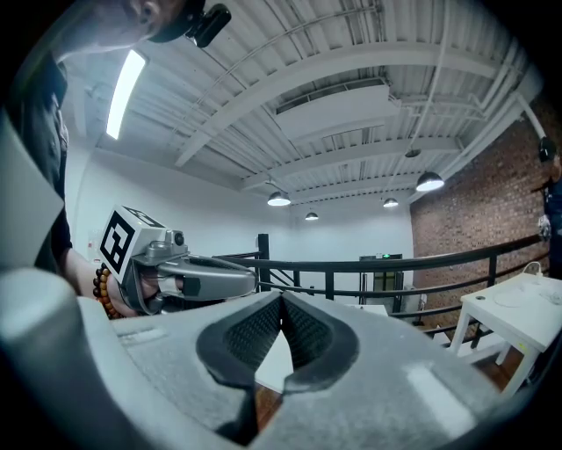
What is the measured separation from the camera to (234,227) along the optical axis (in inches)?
141.66

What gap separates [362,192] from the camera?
5396mm

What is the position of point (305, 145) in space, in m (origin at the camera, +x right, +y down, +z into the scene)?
(0.463, -1.664, 2.448)

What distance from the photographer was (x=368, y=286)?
17.699 ft

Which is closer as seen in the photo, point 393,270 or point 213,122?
point 393,270

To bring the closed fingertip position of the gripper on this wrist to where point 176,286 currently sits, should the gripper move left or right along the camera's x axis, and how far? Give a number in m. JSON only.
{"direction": "left", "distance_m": 0.096}

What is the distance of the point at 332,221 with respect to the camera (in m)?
6.161

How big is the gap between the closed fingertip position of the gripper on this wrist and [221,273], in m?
0.054

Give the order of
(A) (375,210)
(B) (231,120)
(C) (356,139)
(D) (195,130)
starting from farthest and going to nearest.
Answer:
1. (A) (375,210)
2. (C) (356,139)
3. (D) (195,130)
4. (B) (231,120)

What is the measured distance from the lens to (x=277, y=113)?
140.8 centimetres

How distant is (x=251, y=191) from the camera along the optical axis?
426.8cm

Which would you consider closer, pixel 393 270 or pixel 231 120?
pixel 393 270

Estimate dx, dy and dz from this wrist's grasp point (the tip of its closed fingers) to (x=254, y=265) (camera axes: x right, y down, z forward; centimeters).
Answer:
(-27.4, 33.6, 116.6)

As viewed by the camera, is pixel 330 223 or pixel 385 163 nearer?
pixel 385 163

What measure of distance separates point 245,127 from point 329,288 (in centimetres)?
256.9

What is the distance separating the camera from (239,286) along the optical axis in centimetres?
12.3

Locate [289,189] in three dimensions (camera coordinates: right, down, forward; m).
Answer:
(0.256, -1.402, 4.867)

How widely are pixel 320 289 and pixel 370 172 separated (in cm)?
403.8

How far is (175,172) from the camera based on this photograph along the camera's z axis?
2.207 m

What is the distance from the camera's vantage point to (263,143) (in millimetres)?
2361

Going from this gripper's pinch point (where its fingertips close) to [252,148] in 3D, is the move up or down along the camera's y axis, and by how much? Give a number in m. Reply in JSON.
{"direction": "up", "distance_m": 1.662}

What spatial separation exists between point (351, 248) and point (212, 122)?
6473 millimetres

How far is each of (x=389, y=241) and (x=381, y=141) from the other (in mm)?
4628

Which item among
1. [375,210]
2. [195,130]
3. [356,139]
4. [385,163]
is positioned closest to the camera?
[195,130]

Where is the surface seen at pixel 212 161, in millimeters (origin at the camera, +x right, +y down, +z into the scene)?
(-1673, -1556, 2750)

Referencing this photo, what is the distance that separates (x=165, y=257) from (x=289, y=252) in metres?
6.358

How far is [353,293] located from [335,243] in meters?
5.574
